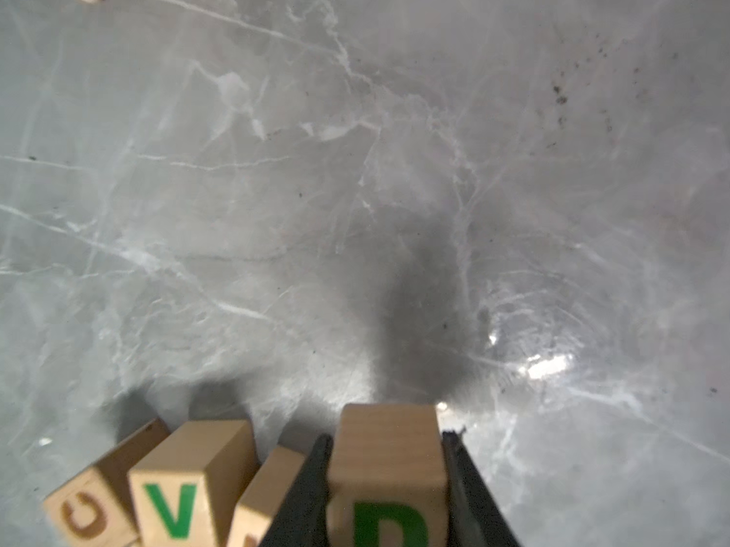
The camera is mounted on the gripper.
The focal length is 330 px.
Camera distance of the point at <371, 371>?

Roughly 5.1 in

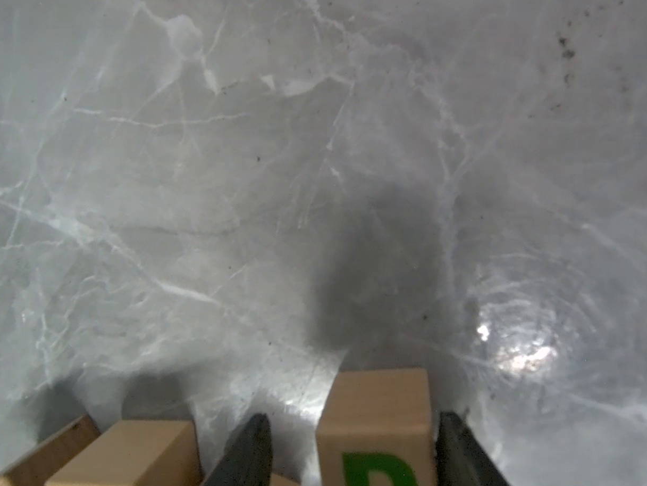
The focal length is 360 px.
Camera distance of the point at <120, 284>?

Roughly 5.3 in

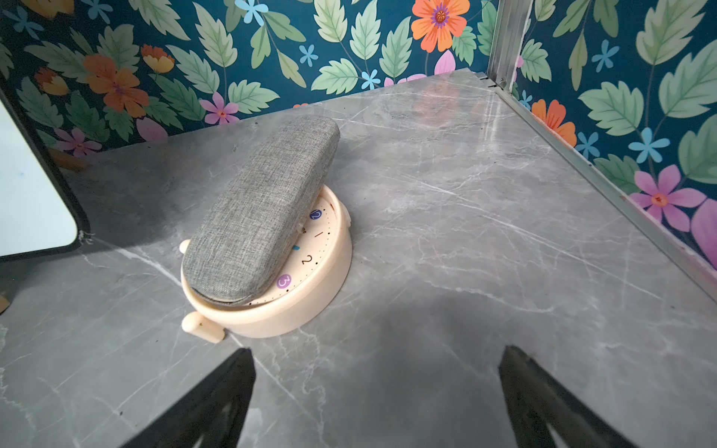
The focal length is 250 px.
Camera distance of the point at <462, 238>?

Roughly 8.8 in

